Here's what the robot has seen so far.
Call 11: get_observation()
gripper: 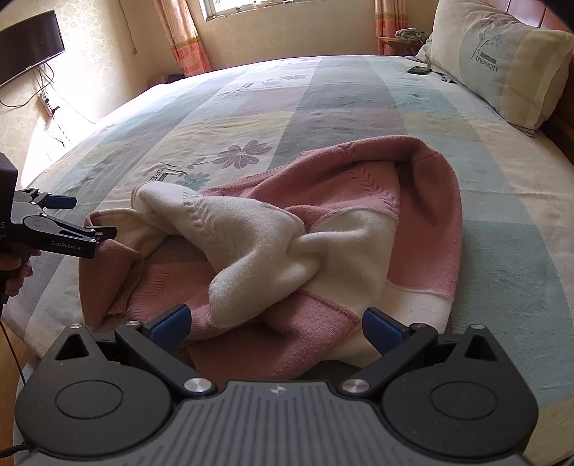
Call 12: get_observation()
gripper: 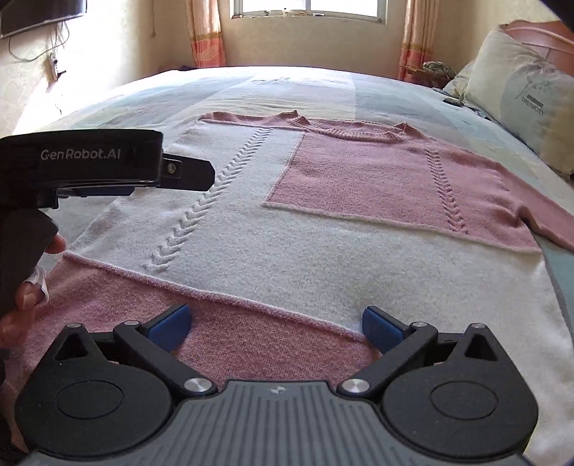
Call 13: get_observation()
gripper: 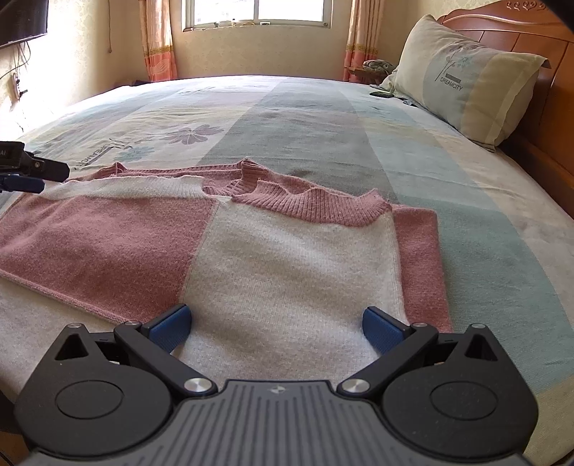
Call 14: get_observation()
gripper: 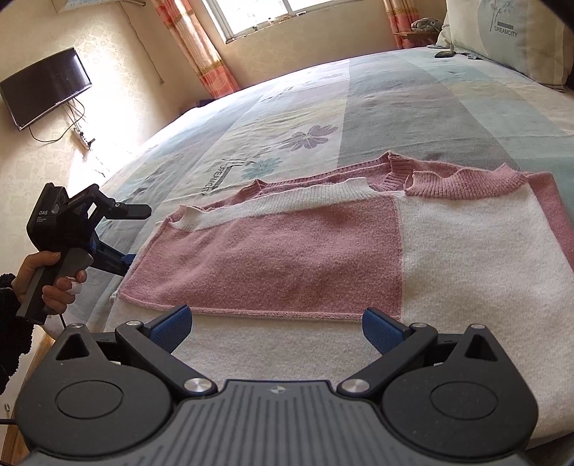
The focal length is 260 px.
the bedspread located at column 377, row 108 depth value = 0.450 metres
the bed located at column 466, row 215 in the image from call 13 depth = 0.253 metres
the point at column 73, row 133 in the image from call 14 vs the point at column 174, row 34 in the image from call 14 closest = the point at column 73, row 133 in the image from call 14
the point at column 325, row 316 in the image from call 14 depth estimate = 0.181 metres
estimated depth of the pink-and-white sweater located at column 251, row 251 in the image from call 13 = 0.174 metres
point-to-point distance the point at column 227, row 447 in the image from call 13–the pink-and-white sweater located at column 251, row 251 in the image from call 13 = 0.140 metres
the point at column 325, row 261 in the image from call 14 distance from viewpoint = 0.207 metres
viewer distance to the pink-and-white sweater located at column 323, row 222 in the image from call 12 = 0.209 metres
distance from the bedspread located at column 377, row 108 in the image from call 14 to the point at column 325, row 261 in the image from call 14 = 0.405 metres
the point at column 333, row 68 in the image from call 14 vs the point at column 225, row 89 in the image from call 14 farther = the point at column 225, row 89 in the image from call 14
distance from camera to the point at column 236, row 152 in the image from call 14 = 0.546 metres
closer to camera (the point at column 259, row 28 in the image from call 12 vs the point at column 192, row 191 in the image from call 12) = the point at column 192, row 191 in the image from call 12
